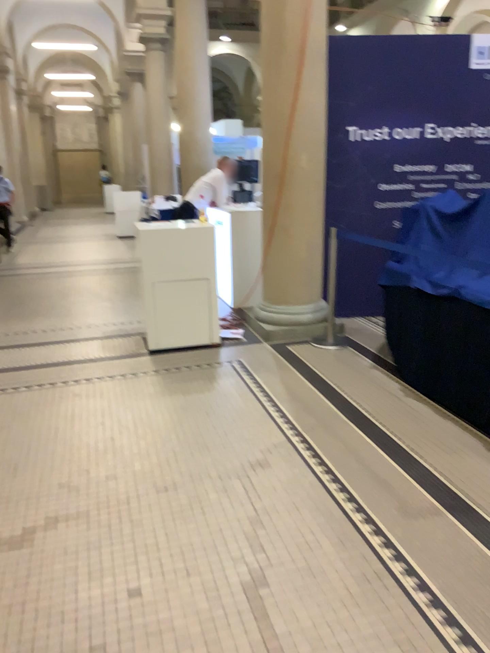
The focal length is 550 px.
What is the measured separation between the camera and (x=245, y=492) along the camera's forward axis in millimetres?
2480

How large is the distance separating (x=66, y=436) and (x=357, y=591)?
5.97ft

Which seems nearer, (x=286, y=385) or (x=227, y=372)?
(x=286, y=385)

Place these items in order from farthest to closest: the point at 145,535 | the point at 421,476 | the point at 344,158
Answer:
1. the point at 344,158
2. the point at 421,476
3. the point at 145,535

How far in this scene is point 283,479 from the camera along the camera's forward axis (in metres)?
2.58

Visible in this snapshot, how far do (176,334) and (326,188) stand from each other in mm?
1894

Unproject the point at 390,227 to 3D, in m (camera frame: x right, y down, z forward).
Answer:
(1.28, -0.81, 4.77)

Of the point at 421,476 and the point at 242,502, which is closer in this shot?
the point at 242,502

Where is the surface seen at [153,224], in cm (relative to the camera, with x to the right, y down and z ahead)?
(-73, -77, 441)

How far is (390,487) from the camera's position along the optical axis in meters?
2.48

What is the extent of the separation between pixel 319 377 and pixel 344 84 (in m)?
2.62

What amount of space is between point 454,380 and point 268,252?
2081 millimetres

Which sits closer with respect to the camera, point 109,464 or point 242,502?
point 242,502

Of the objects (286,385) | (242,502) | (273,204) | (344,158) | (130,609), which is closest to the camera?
(130,609)

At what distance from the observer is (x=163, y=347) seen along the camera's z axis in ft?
14.5

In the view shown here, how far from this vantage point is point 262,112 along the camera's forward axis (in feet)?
14.5

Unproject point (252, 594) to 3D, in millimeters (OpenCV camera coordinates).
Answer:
(30, 944, 1874)

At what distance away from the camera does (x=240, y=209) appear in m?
4.82

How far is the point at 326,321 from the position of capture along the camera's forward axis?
4.67 metres

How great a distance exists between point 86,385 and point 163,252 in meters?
1.18

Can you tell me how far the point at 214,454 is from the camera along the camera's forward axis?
2812 mm

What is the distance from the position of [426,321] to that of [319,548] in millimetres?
1764

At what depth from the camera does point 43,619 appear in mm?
1789
